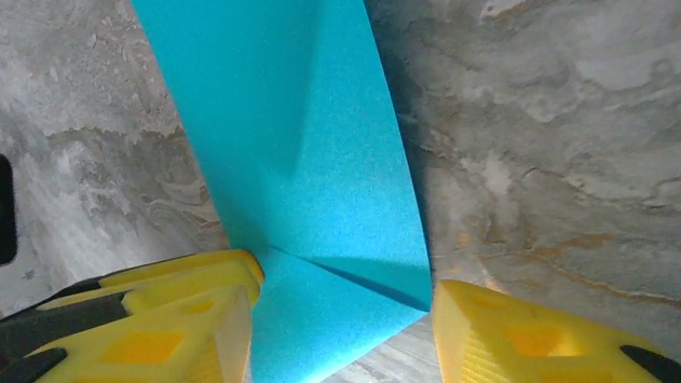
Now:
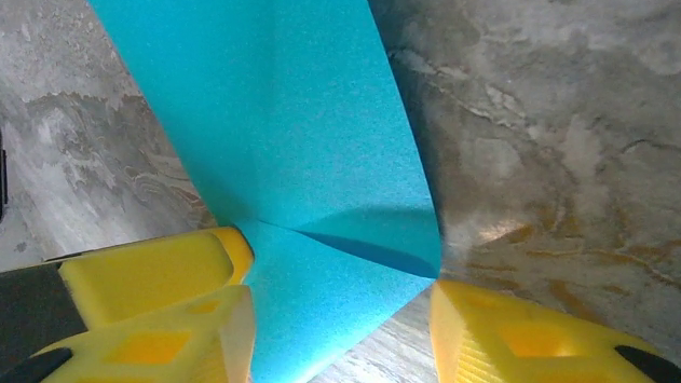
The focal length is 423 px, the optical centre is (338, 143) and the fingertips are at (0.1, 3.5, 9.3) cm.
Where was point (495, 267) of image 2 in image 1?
[446, 269]
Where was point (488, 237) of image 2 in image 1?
[438, 246]
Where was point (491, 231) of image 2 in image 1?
[440, 240]
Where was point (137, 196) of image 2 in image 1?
[151, 221]
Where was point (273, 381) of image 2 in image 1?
out of view
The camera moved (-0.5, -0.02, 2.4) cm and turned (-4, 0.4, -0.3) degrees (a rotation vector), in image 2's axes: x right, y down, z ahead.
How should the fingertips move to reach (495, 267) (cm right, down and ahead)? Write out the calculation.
Match in image 1: (446, 269)
Lens distortion: small
Without the rotation = (446, 269) rotated by (4, -0.4, 0.3) degrees = (440, 238)
Disparity in x = 440 − 495 = -55 px
Pixels from centre = 440 − 338 = 102 px
Depth = (focal length × move right − pixels from centre × move ahead) ÷ disparity = (423 × (-0.5) − 102 × 2.4) ÷ (-55) = (-211.5 − 244.8) ÷ (-55) = -456.3 ÷ (-55) = 8.3 cm
Right of the camera = (x − centre x) × depth ÷ focal length = (495 − 338) × 8.3 ÷ 423 = 3.1 cm
Down from the camera = (y − centre y) × depth ÷ focal length = (267 − 143) × 8.3 ÷ 423 = 2.4 cm
From the fingertips = (right, down, depth) − fingertips = (3.1, 2.4, 8.3) − (0.1, 3.5, 9.3) = (3.0, -1.1, -1.0) cm
Is that point where the fingertips would close? maybe
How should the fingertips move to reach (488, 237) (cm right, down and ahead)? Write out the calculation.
Match in image 1: (438, 246)
Lens distortion: small
Without the rotation = (438, 246) rotated by (4, -0.4, 0.3) degrees = (433, 216)
Disparity in x = 433 − 488 = -55 px
Pixels from centre = 433 − 338 = 95 px
Depth = (focal length × move right − pixels from centre × move ahead) ÷ disparity = (423 × (-0.5) − 95 × 2.4) ÷ (-55) = (-211.5 − 228) ÷ (-55) = -439.5 ÷ (-55) = 8.0 cm
Right of the camera = (x − centre x) × depth ÷ focal length = (488 − 338) × 8.0 ÷ 423 = 2.8 cm
Down from the camera = (y − centre y) × depth ÷ focal length = (237 − 143) × 8.0 ÷ 423 = 1.8 cm
From the fingertips = (right, down, depth) − fingertips = (2.8, 1.8, 8.0) − (0.1, 3.5, 9.3) = (2.7, -1.7, -1.3) cm
Is that point where the fingertips would close? no
